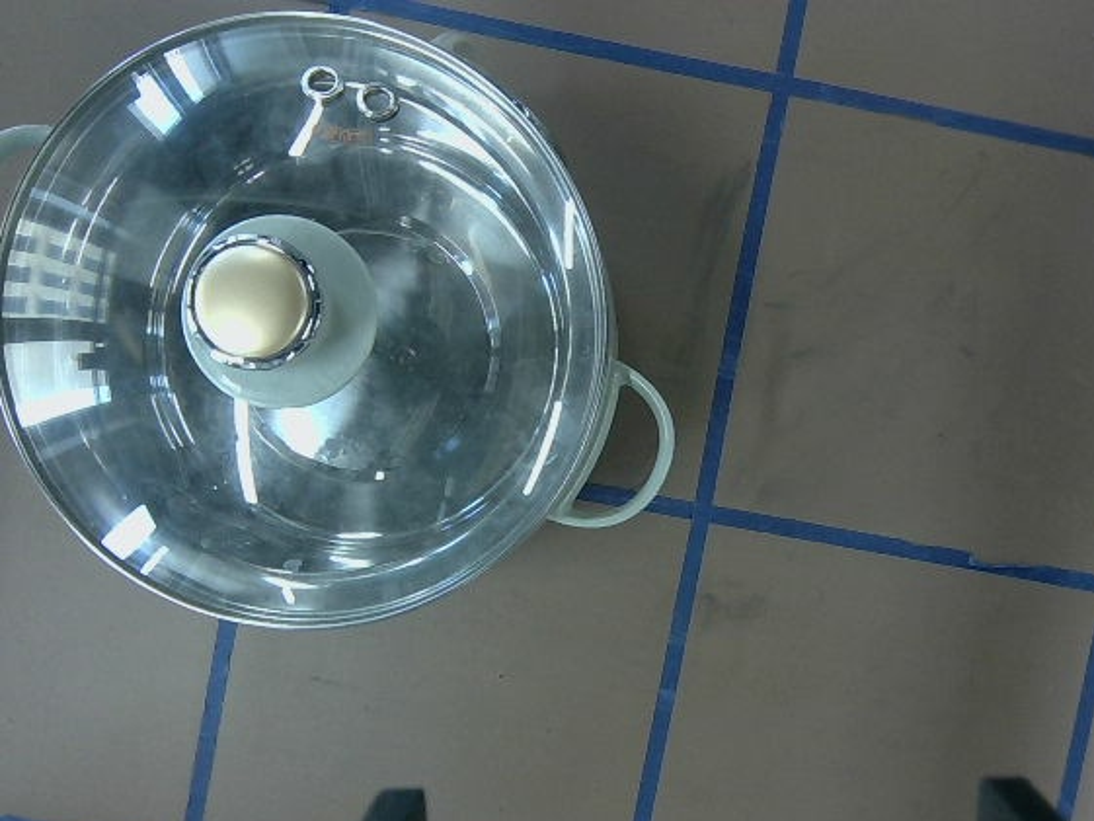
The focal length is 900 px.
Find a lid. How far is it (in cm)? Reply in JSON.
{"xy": [392, 431], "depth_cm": 44.0}
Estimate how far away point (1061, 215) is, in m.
0.497
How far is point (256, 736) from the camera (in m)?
0.494
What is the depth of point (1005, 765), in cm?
50.9
